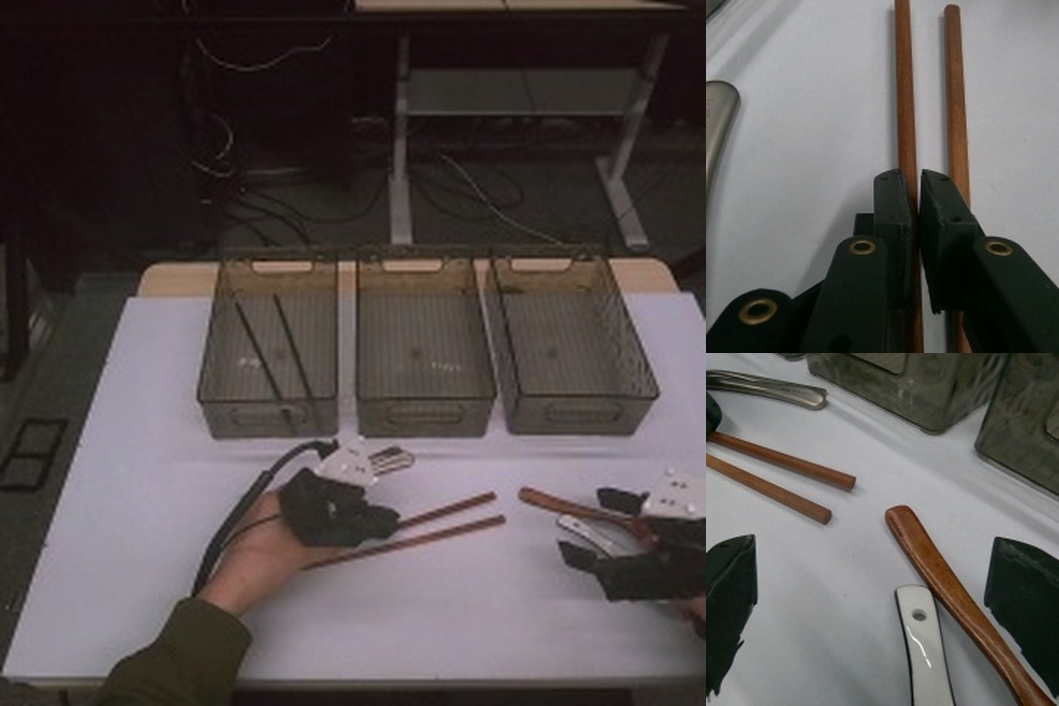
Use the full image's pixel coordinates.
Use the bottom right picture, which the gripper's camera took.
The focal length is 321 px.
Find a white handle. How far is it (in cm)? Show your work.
Pixel: (921, 646)
Edges: (908, 648), (942, 643)
Size in pixels = sqrt((942 - 908)^2 + (648 - 643)^2) = 34 px
Real size: about 1.3 cm
Depth = focal length * real size / size in pixels = 321 * 1.3 / 34 = 12.3 cm
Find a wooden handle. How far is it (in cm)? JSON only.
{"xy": [940, 574], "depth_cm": 15.0}
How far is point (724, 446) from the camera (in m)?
0.231
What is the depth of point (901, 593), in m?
0.145
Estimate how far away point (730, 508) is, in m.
0.192
